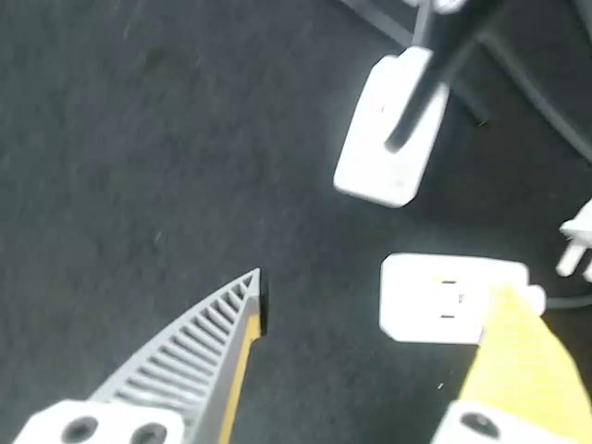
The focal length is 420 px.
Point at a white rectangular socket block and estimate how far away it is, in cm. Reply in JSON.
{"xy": [425, 296], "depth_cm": 15.0}
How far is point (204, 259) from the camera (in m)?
0.179
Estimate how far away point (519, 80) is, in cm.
16.8
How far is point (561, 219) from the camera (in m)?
0.166
